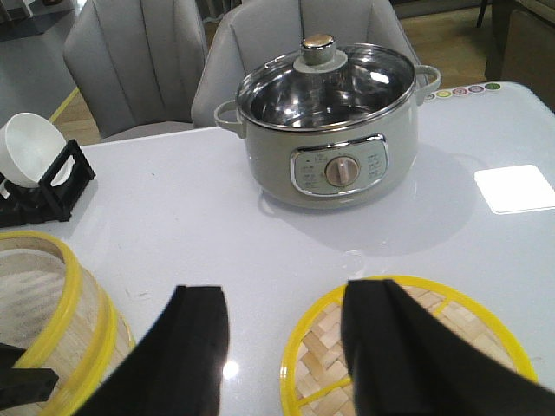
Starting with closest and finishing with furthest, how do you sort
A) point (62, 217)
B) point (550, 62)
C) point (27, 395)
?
1. point (27, 395)
2. point (62, 217)
3. point (550, 62)

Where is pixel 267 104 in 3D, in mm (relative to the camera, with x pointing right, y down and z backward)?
(-9, -120, -548)

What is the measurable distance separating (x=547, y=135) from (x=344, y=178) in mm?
347

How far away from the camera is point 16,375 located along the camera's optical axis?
25.3 cm

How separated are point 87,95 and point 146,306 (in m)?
1.104

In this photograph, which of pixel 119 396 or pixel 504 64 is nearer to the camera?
pixel 119 396

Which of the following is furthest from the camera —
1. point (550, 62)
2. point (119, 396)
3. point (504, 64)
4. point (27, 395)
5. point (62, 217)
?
point (504, 64)

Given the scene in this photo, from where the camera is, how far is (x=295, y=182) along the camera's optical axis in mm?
534

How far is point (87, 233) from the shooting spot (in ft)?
2.108

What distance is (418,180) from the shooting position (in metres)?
0.607

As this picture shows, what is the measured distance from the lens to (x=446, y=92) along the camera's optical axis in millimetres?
773

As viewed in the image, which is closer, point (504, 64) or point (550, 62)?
point (550, 62)

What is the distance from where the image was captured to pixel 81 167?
28.68 inches

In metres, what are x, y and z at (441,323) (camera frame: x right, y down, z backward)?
(0.032, 0.024, -0.082)

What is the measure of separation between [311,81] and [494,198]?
28.0 cm

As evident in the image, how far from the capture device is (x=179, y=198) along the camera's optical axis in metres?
0.670

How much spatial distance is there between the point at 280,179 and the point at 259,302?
15.8cm

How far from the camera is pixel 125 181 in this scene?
2.402 feet

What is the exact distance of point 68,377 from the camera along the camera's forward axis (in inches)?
14.16

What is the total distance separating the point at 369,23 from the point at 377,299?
858 millimetres

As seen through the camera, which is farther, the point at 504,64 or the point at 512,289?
the point at 504,64

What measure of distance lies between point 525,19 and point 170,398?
1.666 meters

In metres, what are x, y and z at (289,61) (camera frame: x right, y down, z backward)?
(0.021, -0.196, -0.613)
